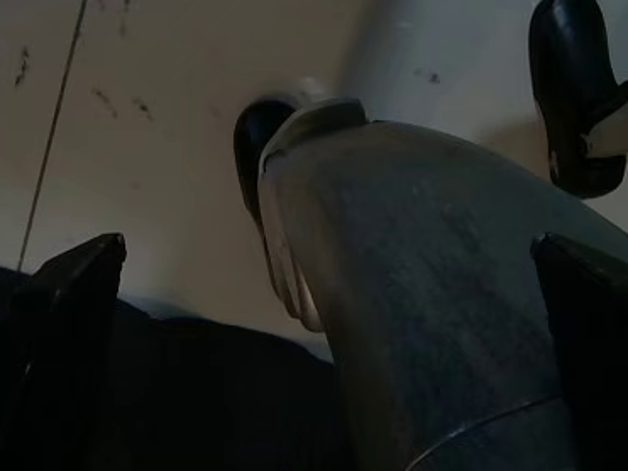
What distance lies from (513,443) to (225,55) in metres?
0.53

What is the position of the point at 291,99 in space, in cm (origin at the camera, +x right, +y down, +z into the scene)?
(-2.0, -12.5, 60.6)

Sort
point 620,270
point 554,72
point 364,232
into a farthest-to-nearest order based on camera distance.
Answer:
point 554,72 → point 364,232 → point 620,270

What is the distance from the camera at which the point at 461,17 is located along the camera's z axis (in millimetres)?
608

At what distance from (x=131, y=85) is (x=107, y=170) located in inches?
3.17

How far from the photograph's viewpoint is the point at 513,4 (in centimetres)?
61.0

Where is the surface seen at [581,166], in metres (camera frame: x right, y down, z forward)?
(0.224, -0.058, 0.572)

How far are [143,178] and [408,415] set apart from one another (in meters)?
0.53

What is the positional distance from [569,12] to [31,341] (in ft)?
1.73

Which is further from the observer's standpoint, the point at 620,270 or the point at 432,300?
the point at 432,300

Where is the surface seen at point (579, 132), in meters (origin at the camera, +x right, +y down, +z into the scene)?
(0.218, -0.085, 0.557)

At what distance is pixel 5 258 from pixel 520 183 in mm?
531

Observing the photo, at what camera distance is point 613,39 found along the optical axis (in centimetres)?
63.3

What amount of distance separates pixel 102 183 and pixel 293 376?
25.5 cm

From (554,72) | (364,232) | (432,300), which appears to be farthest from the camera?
(554,72)

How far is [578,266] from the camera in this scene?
0.10 m

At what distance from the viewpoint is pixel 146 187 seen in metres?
0.61

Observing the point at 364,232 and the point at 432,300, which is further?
the point at 364,232

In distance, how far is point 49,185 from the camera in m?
0.60

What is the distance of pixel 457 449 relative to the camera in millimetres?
109

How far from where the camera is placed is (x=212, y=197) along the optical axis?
622 mm

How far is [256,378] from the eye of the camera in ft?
2.10
